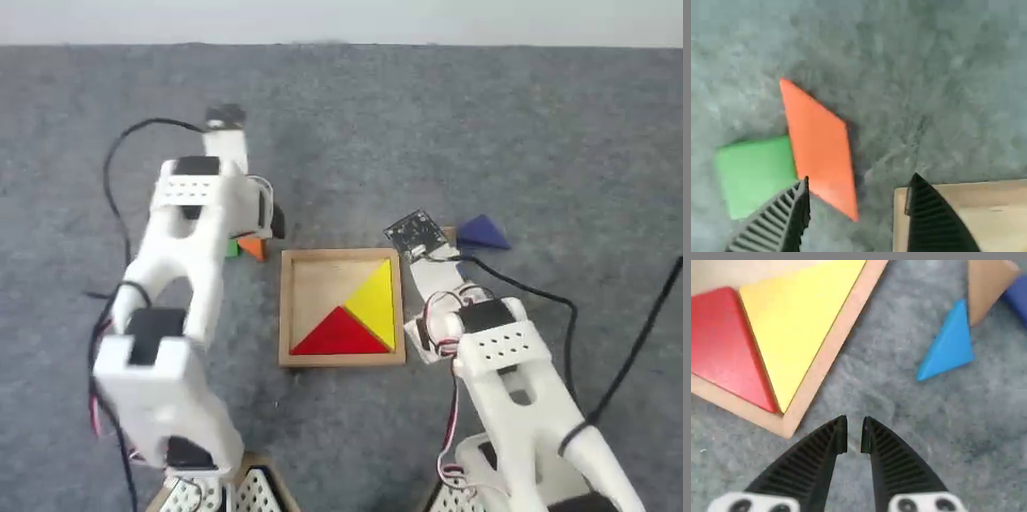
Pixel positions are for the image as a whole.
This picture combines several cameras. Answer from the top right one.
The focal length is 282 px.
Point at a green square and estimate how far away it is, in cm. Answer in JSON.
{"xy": [754, 174], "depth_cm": 13.3}
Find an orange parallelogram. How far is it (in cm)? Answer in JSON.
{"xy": [819, 146], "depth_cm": 12.8}
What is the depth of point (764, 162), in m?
0.13
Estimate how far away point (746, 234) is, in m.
0.09
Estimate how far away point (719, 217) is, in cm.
14.6
